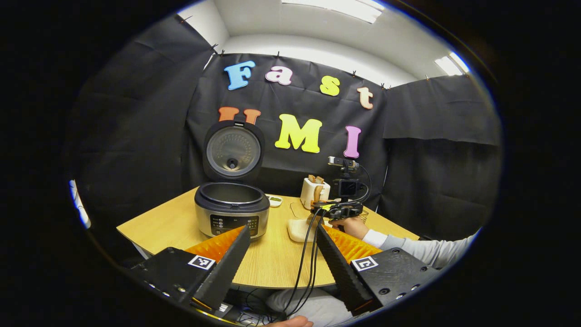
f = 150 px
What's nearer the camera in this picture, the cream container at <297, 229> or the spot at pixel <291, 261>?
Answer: The spot at pixel <291, 261>
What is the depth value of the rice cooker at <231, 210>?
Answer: 326 millimeters
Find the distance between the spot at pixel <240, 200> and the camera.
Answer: 398 millimeters
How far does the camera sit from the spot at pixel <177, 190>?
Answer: 859 millimeters
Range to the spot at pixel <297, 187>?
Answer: 1067 millimeters
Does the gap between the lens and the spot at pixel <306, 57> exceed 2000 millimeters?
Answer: No
